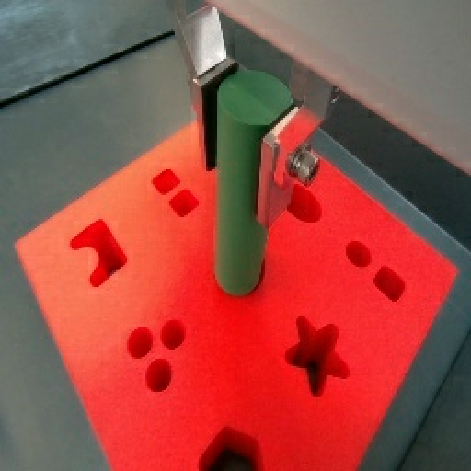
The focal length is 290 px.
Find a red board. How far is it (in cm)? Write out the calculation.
Pixel: (170, 370)
Endpoints: (90, 417), (390, 217)
Apparent span = √((390 − 90)² + (417 − 217)²) = 361 px
Real span ≈ 23.1 cm
Distance from the camera = focal length × real span / apparent span = 290 × 23.1 / 361 = 18.6 cm
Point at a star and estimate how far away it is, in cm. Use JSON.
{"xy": [315, 352], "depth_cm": 20.2}
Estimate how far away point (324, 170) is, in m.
0.251
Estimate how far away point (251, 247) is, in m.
0.160
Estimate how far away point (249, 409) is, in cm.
15.8
